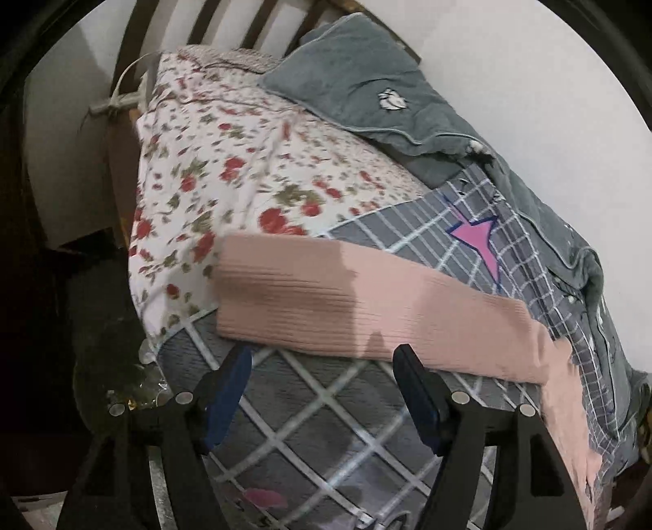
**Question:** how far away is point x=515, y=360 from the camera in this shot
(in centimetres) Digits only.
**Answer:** 19.2

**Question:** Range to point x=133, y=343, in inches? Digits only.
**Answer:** 13.3

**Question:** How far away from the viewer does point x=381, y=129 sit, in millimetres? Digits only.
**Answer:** 402

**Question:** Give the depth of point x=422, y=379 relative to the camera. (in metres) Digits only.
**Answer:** 0.084

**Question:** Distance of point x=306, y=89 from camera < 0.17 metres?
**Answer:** no

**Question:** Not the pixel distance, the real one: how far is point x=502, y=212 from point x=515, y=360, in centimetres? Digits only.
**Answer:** 29.8

